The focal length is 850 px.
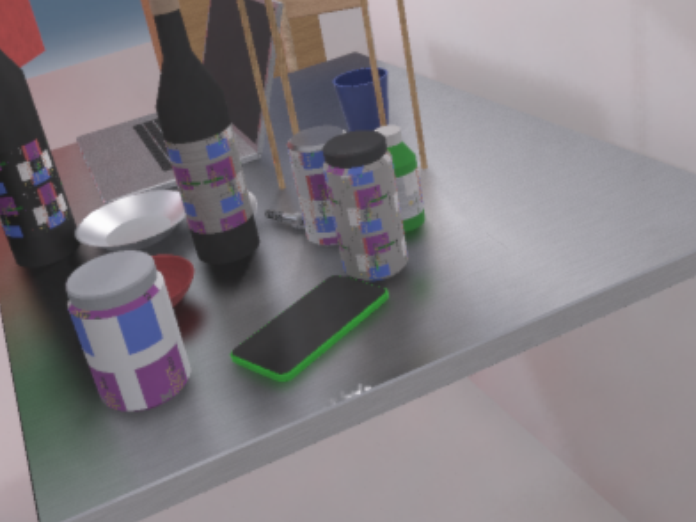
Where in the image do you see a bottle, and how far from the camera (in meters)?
(201, 144), 0.885 meters

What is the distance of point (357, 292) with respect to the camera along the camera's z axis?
839 mm

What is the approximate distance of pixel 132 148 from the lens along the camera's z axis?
132.6 centimetres

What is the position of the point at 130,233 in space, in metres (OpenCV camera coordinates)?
(-0.279, -0.035, 1.060)

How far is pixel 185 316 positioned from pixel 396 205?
24.5 cm

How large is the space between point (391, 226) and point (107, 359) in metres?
0.304

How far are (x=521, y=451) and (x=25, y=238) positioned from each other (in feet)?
3.324

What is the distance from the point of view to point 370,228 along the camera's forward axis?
83.2cm

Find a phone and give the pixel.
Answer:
(308, 327)

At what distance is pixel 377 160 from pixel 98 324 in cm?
30.3

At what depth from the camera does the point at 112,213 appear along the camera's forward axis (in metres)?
1.098

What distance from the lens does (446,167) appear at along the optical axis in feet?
3.539

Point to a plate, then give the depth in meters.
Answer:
(132, 221), 1.094 meters

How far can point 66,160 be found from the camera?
1.368m

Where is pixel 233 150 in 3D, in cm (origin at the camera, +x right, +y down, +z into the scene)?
(-12.6, -12.2, 91.5)

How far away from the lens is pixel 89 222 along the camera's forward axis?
107.3cm

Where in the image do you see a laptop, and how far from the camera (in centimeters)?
(141, 142), 134.1 centimeters

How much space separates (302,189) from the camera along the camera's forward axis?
918 mm
